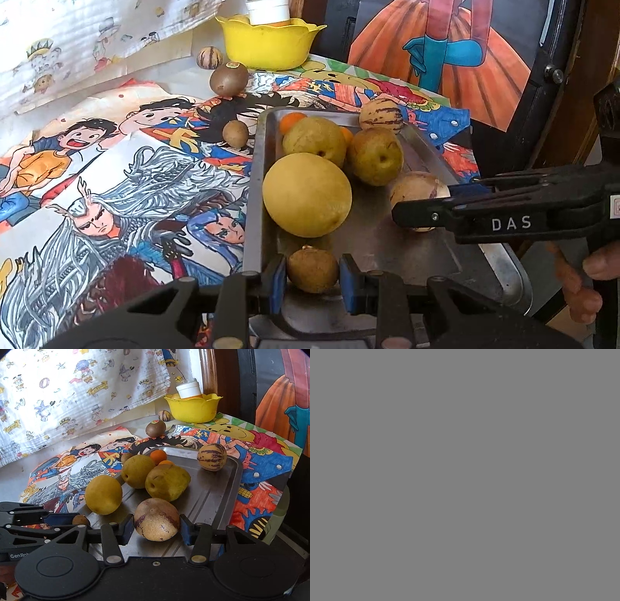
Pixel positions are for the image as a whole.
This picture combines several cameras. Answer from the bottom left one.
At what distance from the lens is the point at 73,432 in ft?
1.282

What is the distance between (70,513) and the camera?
0.178 m

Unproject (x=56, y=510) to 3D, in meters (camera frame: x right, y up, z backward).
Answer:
(-0.176, -0.048, -0.208)

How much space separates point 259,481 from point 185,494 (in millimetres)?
132

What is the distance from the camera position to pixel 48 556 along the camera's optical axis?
0.046 m

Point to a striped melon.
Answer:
(211, 457)

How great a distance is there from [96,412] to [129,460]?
0.292m

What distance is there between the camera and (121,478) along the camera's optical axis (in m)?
0.259

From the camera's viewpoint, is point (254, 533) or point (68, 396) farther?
point (68, 396)

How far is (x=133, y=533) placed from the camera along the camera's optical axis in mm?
173

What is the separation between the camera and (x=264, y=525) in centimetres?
14.3

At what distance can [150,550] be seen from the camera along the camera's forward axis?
152 mm

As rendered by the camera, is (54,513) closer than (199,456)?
Yes

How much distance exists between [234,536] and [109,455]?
0.335 meters

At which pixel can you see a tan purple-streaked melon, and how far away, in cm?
(156,519), 12.4 cm

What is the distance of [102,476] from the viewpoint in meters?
0.193

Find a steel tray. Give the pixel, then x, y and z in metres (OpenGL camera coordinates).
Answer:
[219, 488], at (0.096, -0.009, -0.209)

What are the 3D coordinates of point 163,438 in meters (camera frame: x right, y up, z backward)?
(0.019, 0.131, -0.409)

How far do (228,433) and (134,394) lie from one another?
34.7 centimetres

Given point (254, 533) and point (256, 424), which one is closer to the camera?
point (254, 533)

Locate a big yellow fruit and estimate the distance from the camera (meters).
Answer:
(103, 495), 0.177 meters
